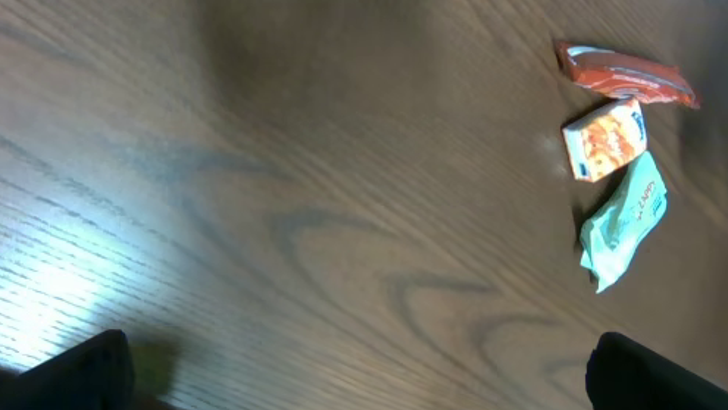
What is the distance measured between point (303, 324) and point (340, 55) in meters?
0.206

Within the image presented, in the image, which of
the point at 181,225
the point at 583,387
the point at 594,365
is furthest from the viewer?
the point at 583,387

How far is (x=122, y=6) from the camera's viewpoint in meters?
0.295

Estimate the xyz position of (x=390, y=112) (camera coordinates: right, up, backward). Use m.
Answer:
(0.021, 0.073, -0.372)

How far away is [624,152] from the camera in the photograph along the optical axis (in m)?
0.435

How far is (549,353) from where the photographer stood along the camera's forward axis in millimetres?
469

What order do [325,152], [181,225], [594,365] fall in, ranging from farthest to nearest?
[325,152]
[181,225]
[594,365]

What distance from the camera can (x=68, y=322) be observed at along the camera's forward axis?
30.9 centimetres

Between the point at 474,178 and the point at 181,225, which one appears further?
the point at 474,178

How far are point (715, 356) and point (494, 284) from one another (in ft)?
1.122

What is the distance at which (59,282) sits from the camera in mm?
304

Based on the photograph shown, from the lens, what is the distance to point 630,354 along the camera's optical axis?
0.083 m

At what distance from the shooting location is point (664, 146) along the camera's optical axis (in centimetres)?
49.0

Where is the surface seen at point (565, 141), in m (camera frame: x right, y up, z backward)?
(0.186, 0.059, -0.441)

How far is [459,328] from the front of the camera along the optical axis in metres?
0.425

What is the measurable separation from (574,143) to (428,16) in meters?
0.178

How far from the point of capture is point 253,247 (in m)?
0.347

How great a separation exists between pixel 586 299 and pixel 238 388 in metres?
0.338

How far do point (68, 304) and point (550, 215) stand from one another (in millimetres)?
395

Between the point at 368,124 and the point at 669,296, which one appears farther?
the point at 669,296

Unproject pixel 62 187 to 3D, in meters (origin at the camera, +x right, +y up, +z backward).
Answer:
(-0.190, 0.011, -0.297)

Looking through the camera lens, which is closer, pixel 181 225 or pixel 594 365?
pixel 594 365

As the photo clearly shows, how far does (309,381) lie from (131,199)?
0.192 meters
